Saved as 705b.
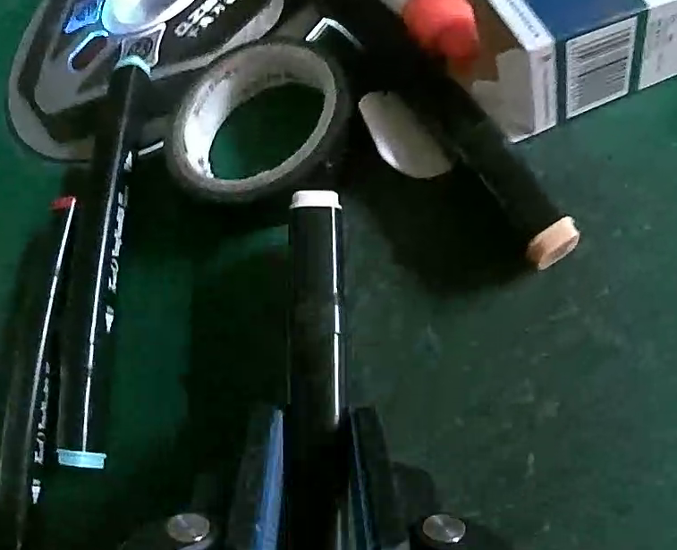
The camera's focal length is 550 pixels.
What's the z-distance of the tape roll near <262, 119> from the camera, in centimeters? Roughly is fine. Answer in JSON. {"estimate_cm": 17}
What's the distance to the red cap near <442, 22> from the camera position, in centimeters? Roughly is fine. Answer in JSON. {"estimate_cm": 14}
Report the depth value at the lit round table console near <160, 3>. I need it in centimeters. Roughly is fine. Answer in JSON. {"estimate_cm": 21}
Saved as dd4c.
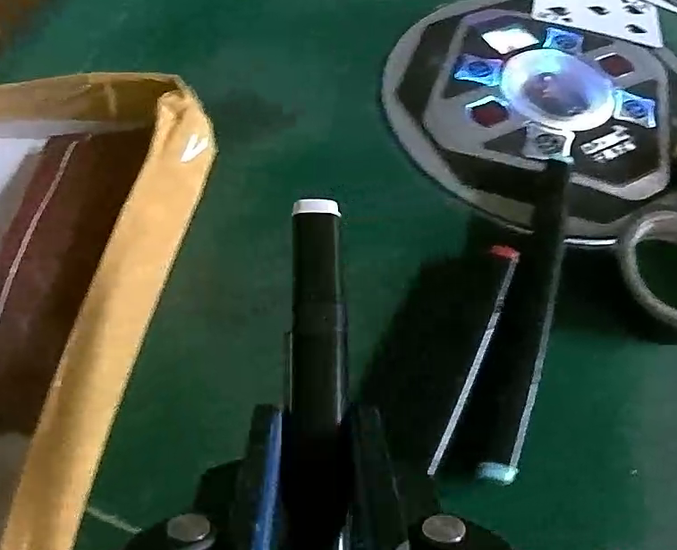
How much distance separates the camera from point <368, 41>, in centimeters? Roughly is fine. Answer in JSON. {"estimate_cm": 31}
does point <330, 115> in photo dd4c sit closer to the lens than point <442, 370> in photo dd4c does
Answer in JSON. {"estimate": false}
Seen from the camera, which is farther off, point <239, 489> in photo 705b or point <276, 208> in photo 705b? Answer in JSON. {"estimate": "point <276, 208> in photo 705b"}
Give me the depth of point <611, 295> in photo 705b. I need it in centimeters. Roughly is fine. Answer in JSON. {"estimate_cm": 12}
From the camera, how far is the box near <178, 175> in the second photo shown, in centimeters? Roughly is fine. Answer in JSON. {"estimate_cm": 24}
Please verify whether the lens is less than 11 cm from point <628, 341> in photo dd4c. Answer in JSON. {"estimate": false}
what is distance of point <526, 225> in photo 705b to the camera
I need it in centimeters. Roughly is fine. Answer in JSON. {"estimate_cm": 12}
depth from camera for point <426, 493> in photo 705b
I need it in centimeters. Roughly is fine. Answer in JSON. {"estimate_cm": 9}
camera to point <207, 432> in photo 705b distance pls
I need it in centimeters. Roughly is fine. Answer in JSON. {"estimate_cm": 14}
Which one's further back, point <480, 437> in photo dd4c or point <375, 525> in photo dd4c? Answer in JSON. {"estimate": "point <480, 437> in photo dd4c"}
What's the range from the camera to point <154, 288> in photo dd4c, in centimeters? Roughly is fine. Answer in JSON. {"estimate_cm": 23}
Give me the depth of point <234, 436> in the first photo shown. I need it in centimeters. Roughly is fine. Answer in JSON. {"estimate_cm": 14}
